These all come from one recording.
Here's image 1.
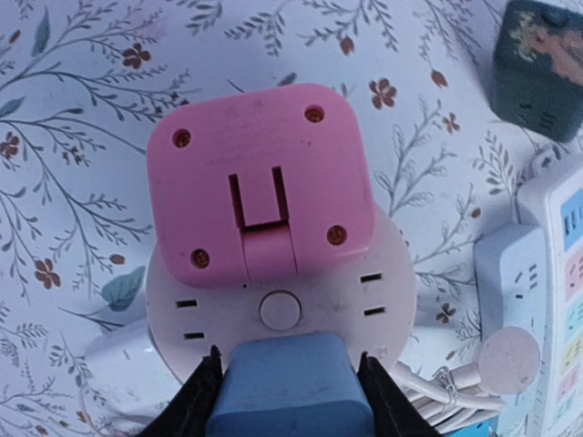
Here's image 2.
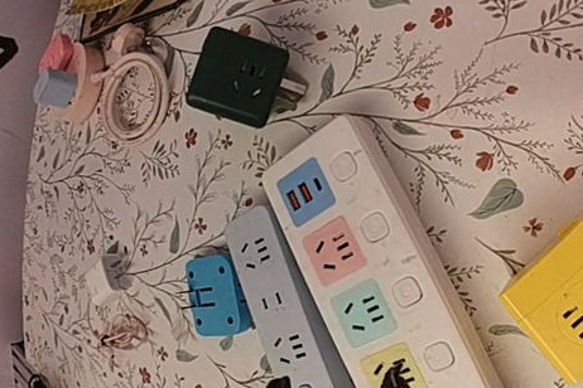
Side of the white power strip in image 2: right.
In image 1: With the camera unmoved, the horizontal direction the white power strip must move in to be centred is left.
